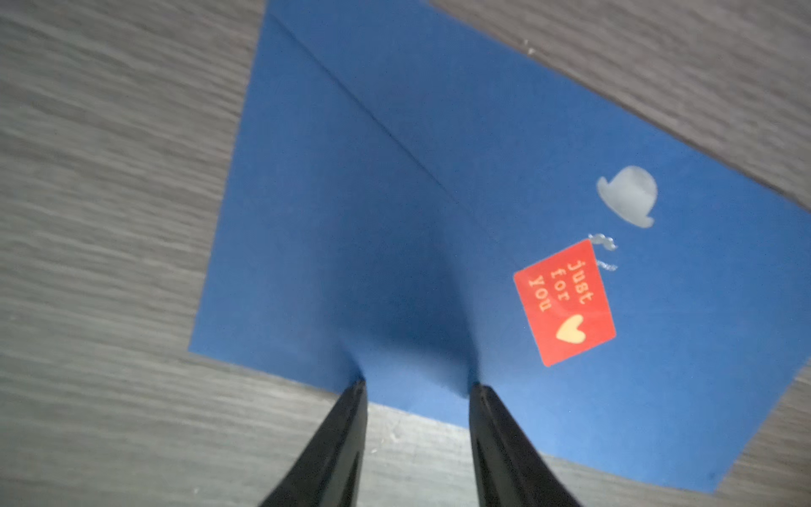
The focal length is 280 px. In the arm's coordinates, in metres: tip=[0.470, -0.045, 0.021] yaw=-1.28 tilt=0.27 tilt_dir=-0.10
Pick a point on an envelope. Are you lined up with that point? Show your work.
Envelope: pixel (429, 162)
Going straight down, the gripper lands at: (409, 396)
Gap right in the image ≈ 0.005 m
Gap up in the image ≈ 0.074 m
Image right, in the arm's axes = (cos(yaw), sin(yaw)) = (cos(-1.28), sin(-1.28)) = (0.287, -0.958)
Image up, in the arm's axes = (-sin(yaw), cos(yaw)) = (0.958, 0.287)
Move = gap right * image right + gap up * image up = 0.005 * (0.287, -0.958) + 0.074 * (0.958, 0.287) = (0.072, 0.016) m
Target = tip + move = (0.470, -0.045) + (0.072, 0.016) = (0.542, -0.029) m
Length of the move = sqrt(0.072^2 + 0.016^2) = 0.074 m
Lined up (within 0.02 m)? 0.074 >= 0.02, so no
